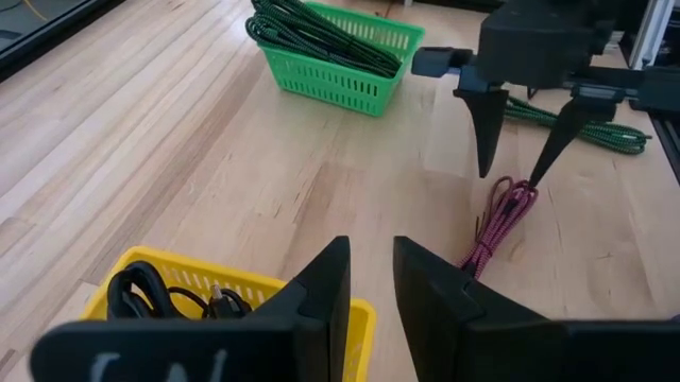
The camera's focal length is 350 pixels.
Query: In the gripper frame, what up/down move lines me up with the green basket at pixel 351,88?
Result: 3.7 centimetres up
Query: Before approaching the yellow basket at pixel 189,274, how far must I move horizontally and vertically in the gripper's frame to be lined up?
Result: 10.2 centimetres left / 6.0 centimetres down
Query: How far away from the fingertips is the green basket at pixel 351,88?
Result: 27.3 centimetres
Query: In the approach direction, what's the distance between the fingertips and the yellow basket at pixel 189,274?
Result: 7.9 centimetres
